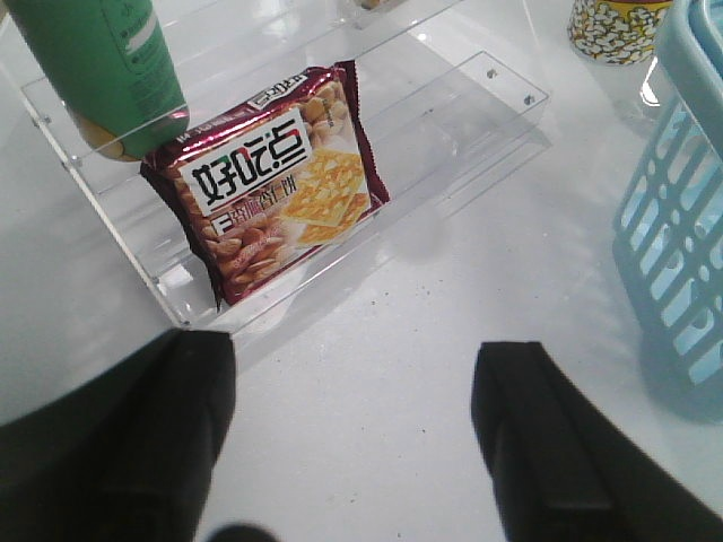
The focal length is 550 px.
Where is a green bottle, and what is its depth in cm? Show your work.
Location: (107, 69)
Edges: (54, 90), (161, 28)
Apparent span = √((161 − 54)² + (90 − 28)²) = 124 px
True span ≈ 6.6 cm
Distance from the camera = focal length × true span ÷ apparent span = 550 × 6.6 ÷ 124 = 29.3 cm
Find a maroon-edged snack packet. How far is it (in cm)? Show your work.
Location: (277, 180)
Edges: (185, 232), (363, 130)
Apparent span = √((363 − 185)² + (232 − 130)²) = 205 px
True span ≈ 13.5 cm
Distance from the camera = focal length × true span ÷ apparent span = 550 × 13.5 ÷ 205 = 36.2 cm
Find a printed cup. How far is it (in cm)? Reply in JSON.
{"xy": [615, 27], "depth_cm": 50.3}
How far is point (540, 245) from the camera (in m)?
0.42
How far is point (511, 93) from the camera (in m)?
0.52
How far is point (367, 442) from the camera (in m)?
0.34
